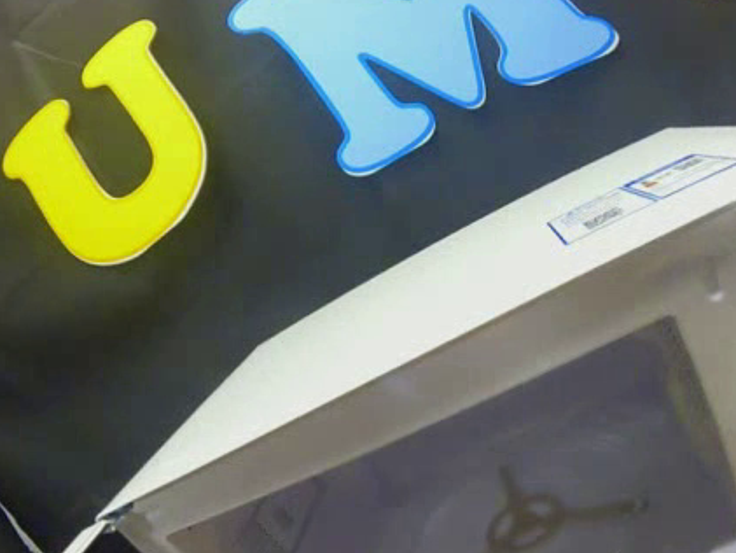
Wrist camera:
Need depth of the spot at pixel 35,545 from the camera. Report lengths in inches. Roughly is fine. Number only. 30
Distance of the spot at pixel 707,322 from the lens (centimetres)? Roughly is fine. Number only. 16
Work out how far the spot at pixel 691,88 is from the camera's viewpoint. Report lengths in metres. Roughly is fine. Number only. 0.52
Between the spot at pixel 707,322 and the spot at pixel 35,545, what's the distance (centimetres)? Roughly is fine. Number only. 104
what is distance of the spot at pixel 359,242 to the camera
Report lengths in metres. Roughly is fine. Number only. 0.63
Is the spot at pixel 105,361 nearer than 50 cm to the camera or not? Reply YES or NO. NO.
